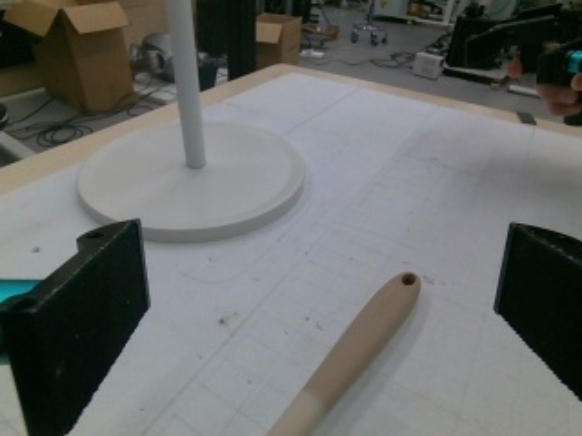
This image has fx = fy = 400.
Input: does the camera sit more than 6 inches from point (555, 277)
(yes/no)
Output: no
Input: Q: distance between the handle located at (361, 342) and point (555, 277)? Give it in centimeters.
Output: 15.3 centimeters
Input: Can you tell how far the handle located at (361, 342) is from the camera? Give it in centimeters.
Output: 21.9 centimeters
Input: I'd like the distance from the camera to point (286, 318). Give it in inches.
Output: 9.7 inches
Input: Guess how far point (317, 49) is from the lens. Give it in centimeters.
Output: 335.8 centimeters
